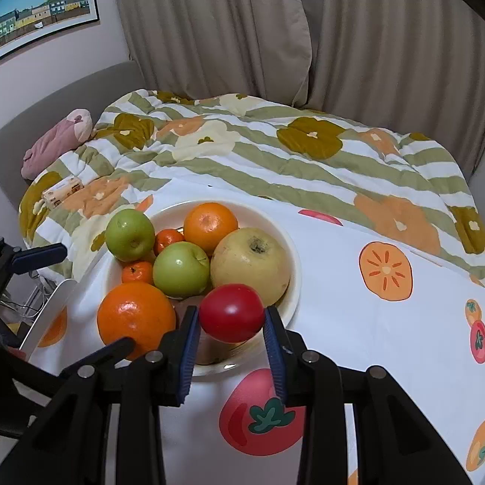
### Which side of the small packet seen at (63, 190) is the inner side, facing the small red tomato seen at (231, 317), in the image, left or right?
right

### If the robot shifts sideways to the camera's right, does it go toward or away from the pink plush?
away from

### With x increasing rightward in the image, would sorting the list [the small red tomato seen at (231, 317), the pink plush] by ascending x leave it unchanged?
no

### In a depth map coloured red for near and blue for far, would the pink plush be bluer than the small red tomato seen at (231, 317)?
yes

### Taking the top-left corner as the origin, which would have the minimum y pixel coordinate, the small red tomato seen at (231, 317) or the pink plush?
the pink plush

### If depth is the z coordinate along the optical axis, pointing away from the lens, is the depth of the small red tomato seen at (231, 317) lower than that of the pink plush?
yes

